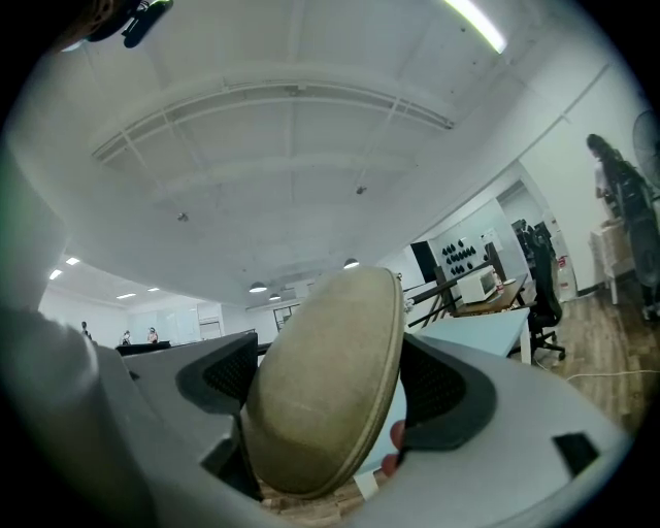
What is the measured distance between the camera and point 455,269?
4253mm

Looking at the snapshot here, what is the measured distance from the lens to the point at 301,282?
7369 mm

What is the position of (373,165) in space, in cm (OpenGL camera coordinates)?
(88.3, 199.1, -286.7)

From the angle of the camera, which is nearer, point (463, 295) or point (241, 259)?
point (463, 295)

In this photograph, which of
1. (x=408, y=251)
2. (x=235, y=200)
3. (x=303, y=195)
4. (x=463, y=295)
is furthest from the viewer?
(x=408, y=251)

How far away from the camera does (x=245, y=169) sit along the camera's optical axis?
2234mm

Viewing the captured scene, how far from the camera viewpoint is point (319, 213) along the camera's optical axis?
156.22 inches

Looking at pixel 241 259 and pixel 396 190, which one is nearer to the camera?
pixel 396 190

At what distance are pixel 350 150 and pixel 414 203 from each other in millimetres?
1918

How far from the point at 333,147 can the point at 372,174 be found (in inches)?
46.20

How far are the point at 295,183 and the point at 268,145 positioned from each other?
0.931 meters

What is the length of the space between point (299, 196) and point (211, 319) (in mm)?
5593

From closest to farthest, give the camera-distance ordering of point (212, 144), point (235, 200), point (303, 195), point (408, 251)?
point (212, 144)
point (235, 200)
point (303, 195)
point (408, 251)

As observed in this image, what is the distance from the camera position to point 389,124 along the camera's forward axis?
2023mm

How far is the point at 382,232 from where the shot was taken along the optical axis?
15.750 feet

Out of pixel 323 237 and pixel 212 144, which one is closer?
pixel 212 144

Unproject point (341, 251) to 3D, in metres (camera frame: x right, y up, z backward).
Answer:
(0.429, 0.424, -6.181)

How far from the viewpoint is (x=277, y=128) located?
178.3 cm

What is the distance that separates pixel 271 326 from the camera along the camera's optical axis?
289.27 inches

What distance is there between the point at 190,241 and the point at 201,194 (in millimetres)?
1444

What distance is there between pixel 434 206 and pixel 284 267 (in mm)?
5414

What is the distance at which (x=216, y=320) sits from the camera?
16.299 feet

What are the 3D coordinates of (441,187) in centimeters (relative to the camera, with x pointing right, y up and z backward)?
(216.9, 146.2, -250.6)
